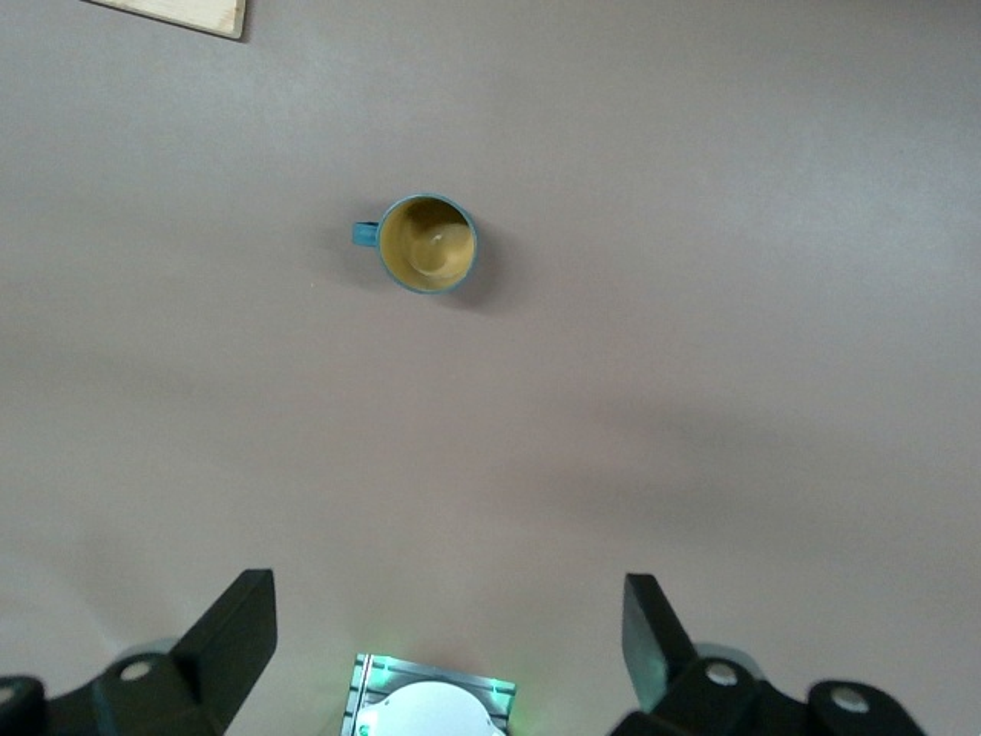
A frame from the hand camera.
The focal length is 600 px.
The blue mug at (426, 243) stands seven centimetres high.
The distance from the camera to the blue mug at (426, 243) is fifty-eight centimetres.
